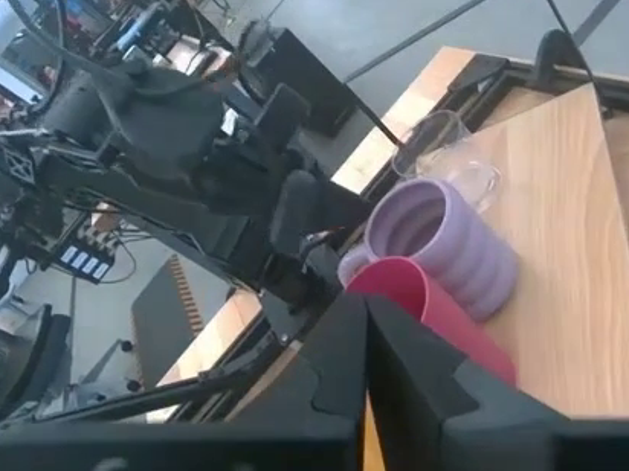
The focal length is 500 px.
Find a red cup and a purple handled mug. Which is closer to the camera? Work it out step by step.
Red cup: pixel (393, 279), depth ~ 34.3 cm
Purple handled mug: pixel (400, 229), depth ~ 41.6 cm
Compare the depths: 34.3 < 41.6
Closer: red cup
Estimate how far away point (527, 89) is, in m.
0.578
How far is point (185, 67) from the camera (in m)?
2.108
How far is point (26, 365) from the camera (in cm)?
242.3
